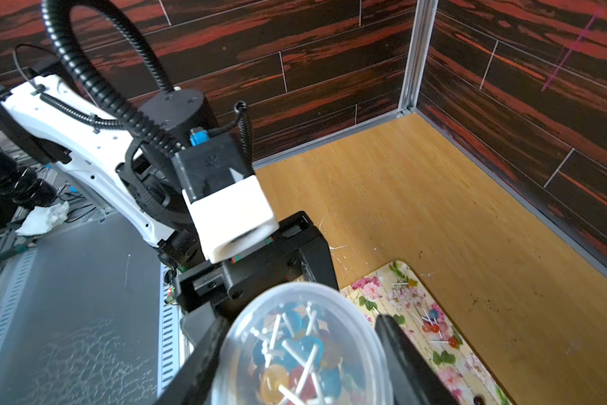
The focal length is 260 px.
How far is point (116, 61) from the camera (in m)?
0.566
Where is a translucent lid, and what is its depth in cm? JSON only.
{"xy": [304, 312], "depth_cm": 9.1}
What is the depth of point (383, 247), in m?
0.574
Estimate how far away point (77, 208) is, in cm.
79.0
